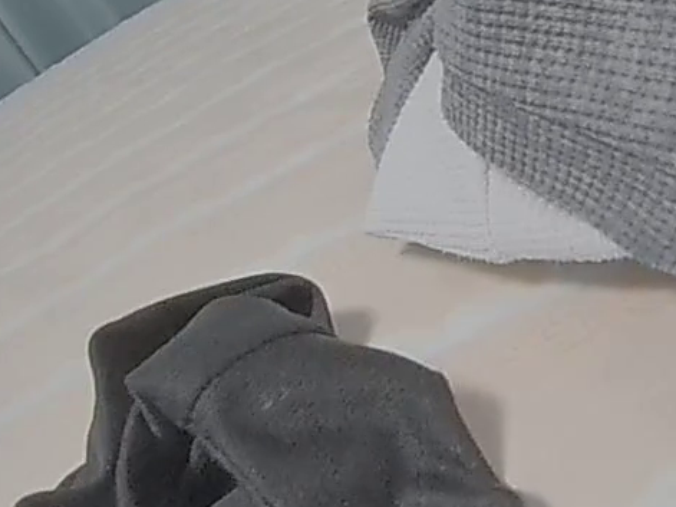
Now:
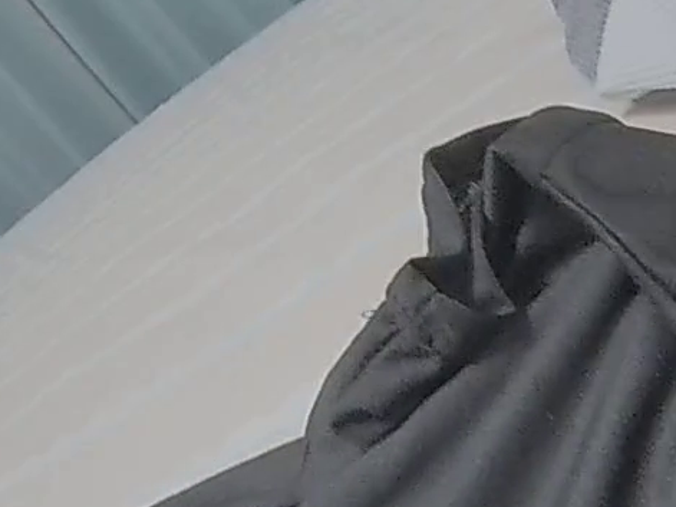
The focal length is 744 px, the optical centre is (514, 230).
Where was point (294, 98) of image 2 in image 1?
[146, 106]
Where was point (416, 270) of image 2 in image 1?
out of view
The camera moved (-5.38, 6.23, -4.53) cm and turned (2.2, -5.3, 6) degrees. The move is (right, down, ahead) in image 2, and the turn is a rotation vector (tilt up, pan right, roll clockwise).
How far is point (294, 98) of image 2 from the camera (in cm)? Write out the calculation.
Same point in image 1: (146, 106)
Lens distortion: too large to triangulate
Depth ≈ 59.2 cm
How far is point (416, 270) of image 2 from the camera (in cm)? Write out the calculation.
Same point in image 1: out of view, so can't triangulate
Depth ≈ 18.1 cm
